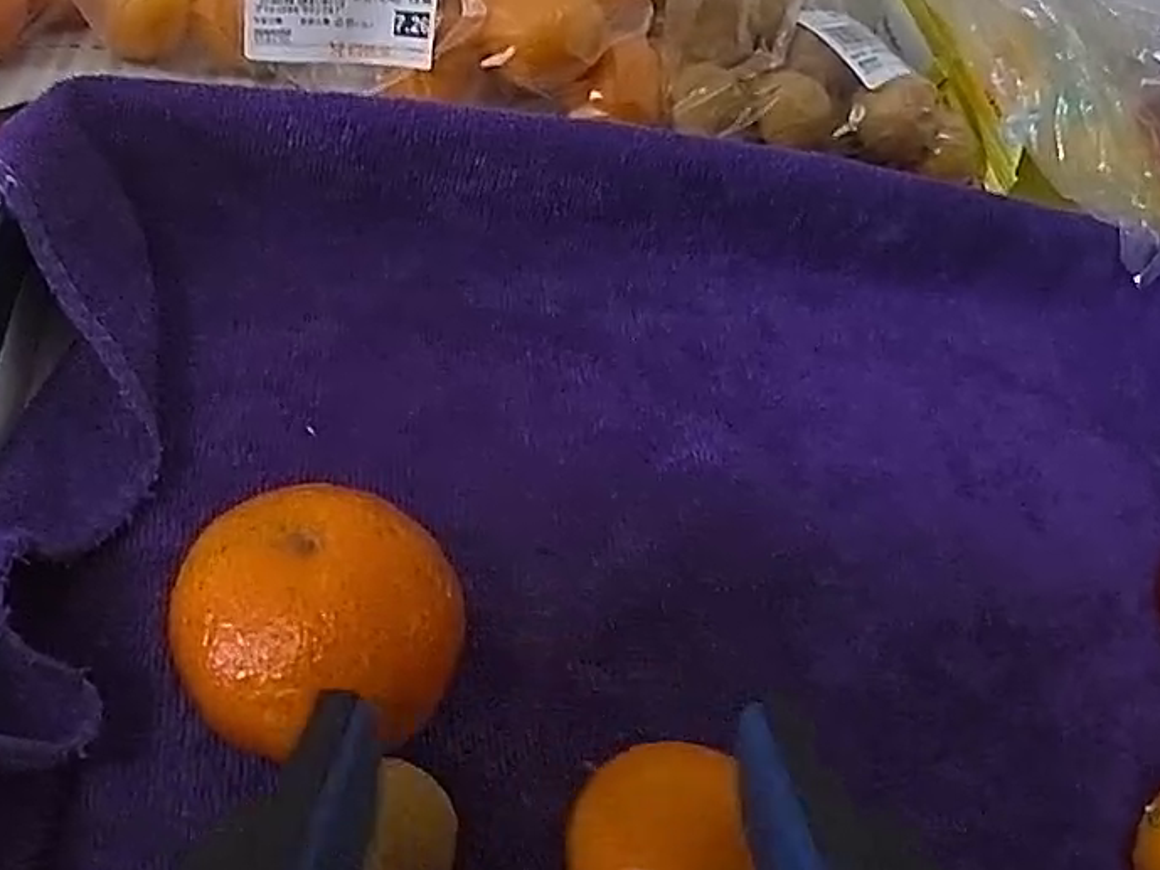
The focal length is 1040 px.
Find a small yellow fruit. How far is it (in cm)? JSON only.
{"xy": [411, 840], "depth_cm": 12.8}
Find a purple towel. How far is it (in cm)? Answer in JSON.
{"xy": [729, 421], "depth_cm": 22.1}
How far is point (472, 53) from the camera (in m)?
0.264
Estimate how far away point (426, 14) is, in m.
0.259
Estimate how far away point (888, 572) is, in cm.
20.4
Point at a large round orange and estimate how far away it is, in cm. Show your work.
Position in the image: (308, 589)
Edges: (169, 636), (461, 601)
Span in pixels = √((461 − 169)² + (636 − 601)²) = 294 px
True span ≈ 4.1 cm
Depth = focal length × true span / span in pixels = 1040 × 4.1 / 294 = 14.5 cm
